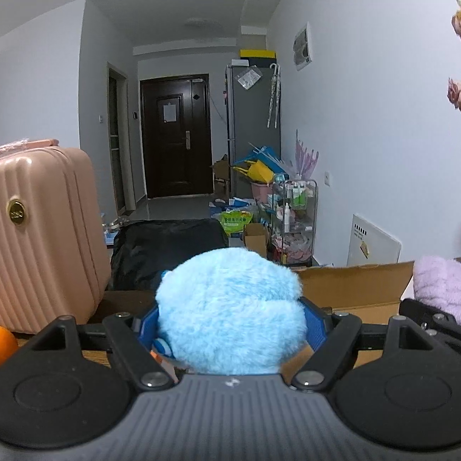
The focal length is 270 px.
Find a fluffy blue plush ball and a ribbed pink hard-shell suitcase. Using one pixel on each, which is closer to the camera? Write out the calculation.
Fluffy blue plush ball: at (231, 312), depth ≈ 11.6 cm
Ribbed pink hard-shell suitcase: at (22, 233), depth ≈ 21.4 cm
Depths: 11.6 < 21.4
Answer: fluffy blue plush ball
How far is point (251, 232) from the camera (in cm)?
206.5
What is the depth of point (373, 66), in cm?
90.5
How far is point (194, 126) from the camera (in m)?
4.191
